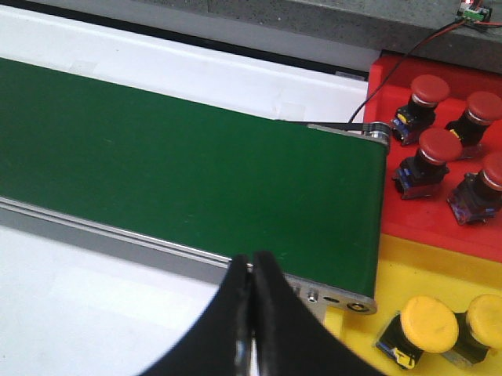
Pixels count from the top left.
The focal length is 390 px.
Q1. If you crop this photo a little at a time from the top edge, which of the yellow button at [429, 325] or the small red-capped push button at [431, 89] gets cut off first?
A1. the small red-capped push button

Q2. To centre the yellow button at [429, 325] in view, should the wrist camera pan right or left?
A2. right

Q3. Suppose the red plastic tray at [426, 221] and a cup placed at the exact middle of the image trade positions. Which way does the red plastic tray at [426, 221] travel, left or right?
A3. left

